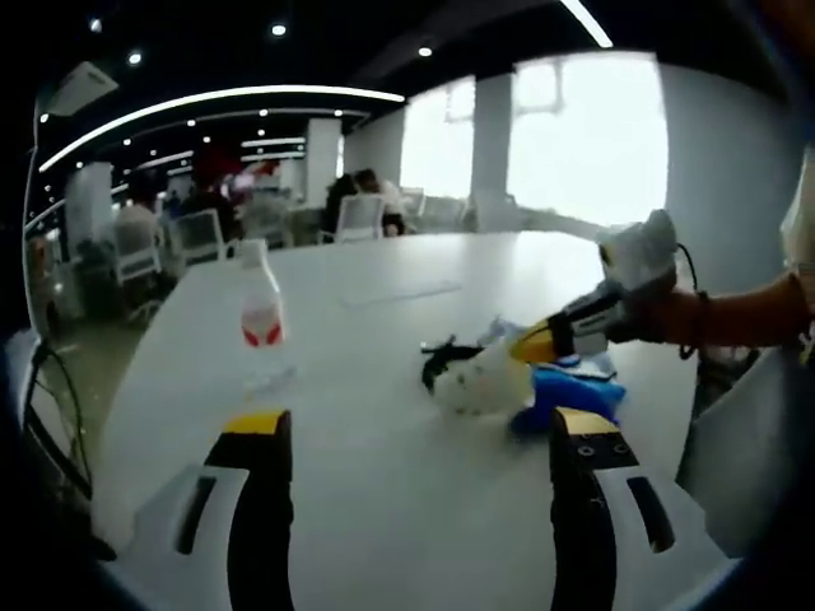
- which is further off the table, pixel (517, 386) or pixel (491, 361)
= pixel (491, 361)
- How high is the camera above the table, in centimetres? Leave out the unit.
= 22.2
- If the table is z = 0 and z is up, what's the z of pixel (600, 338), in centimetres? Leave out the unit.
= 12.1
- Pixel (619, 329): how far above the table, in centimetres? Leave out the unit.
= 13.1
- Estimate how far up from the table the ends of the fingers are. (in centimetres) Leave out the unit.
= 12.7
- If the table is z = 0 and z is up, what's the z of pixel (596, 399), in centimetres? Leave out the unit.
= 2.9
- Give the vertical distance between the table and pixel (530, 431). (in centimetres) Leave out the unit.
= 0.0
